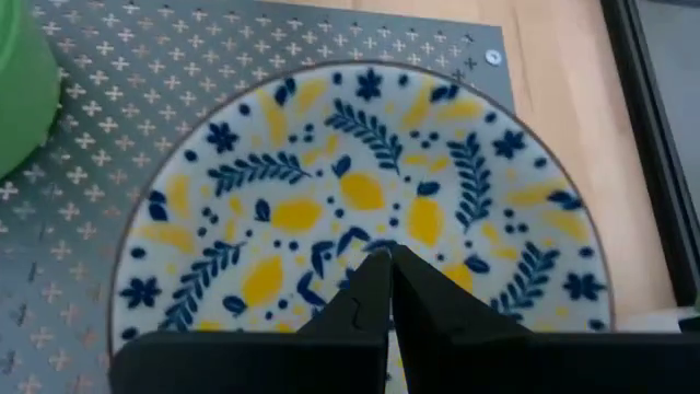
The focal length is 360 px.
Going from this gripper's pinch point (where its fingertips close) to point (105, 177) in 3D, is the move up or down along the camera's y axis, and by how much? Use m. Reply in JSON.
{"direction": "up", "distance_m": 0.027}

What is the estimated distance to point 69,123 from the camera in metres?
0.162

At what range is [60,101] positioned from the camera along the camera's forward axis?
16.4cm

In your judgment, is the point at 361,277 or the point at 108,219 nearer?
the point at 361,277

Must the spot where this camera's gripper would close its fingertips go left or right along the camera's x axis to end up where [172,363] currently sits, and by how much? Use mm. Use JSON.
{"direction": "left", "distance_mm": 28}

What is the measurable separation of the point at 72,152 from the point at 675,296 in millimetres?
478

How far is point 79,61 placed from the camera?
0.563 feet

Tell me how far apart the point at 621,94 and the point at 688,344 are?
48.0cm

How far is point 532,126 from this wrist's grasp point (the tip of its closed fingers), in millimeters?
328

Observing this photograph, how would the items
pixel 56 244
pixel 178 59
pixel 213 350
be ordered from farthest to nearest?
pixel 178 59 > pixel 56 244 > pixel 213 350

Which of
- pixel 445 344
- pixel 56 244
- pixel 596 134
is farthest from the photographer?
pixel 596 134

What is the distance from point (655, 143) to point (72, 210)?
0.494 m

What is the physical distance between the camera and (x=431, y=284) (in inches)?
3.02

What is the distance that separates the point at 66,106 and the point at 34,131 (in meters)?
0.031

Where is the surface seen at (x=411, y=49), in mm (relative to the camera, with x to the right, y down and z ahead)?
(34, -84, 198)

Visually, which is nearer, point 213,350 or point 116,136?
point 213,350

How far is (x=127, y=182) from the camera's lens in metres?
0.157

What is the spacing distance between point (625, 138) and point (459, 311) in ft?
1.417

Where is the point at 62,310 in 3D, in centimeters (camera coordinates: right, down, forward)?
(-11.5, 4.5, 13.8)

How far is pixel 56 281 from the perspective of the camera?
14.1cm

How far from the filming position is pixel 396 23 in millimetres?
201

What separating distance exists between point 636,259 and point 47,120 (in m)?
0.452

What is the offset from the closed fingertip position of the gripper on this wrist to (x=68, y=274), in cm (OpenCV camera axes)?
(-12.7, 1.3, 3.3)

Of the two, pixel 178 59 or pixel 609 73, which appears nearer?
pixel 178 59

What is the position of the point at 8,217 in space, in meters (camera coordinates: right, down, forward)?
(-0.144, 0.008, 0.146)

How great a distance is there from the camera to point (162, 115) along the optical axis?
169 millimetres

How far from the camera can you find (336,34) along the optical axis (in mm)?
194
